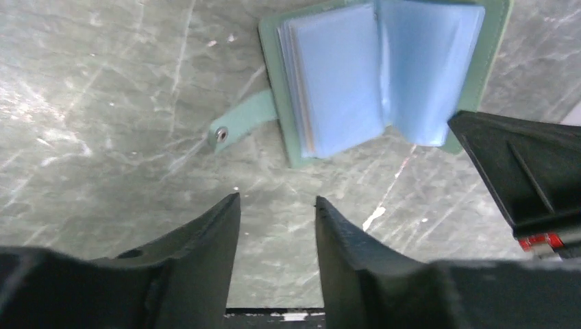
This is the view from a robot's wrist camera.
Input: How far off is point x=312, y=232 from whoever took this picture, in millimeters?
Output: 270 mm.
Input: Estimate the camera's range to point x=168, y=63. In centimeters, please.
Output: 16.3 cm.
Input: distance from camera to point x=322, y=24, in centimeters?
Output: 18.2 cm.
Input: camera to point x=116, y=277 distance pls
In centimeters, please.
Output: 5.0 cm.
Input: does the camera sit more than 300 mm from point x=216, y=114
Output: No.
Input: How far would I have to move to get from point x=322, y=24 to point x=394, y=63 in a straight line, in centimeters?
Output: 6.0 cm.
